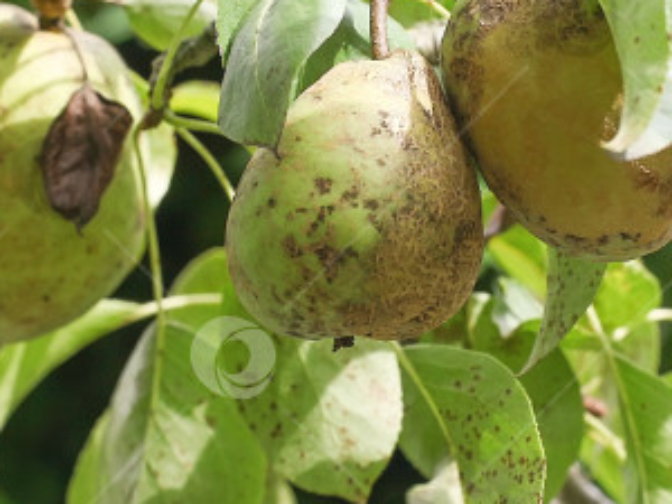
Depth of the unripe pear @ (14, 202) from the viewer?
53.7 centimeters
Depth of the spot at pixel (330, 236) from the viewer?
44.5 centimeters
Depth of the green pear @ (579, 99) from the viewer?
45.3 centimeters
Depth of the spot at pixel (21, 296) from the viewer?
54.1 centimeters
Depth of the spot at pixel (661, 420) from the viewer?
54.9 centimeters
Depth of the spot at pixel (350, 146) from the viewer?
44.6 centimeters
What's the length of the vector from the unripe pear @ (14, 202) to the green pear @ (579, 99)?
14.6 centimeters
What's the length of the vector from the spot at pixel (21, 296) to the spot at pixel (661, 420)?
14.7 centimeters
